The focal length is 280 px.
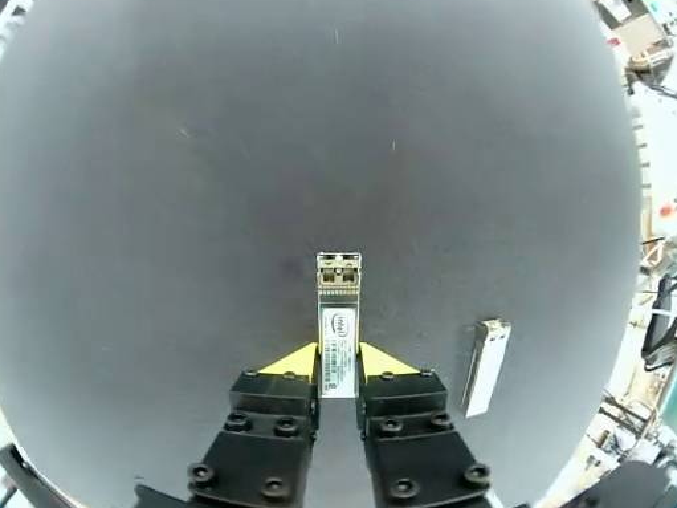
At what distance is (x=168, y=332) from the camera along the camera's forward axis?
4.22 inches

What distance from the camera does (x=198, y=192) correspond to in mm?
103

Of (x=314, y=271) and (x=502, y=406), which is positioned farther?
(x=502, y=406)

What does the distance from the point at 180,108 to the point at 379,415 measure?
0.14 meters

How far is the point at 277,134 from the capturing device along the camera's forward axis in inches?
4.11

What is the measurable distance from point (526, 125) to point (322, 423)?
19.2 cm

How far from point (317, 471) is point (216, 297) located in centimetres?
11.3

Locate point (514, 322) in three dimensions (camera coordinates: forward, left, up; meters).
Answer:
(0.128, -0.096, -0.039)

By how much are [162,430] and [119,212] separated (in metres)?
0.12

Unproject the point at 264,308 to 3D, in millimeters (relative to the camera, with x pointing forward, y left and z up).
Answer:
(112, 31, -23)

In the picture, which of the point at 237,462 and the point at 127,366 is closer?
the point at 237,462

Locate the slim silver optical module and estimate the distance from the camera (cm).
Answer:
(338, 316), 9.9 cm

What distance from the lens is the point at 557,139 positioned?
12.1 centimetres

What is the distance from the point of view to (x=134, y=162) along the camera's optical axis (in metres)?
0.10

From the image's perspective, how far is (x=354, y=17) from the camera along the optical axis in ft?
0.33

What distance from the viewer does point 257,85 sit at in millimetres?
101

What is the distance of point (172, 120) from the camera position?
97mm

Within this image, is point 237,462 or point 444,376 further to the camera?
point 444,376
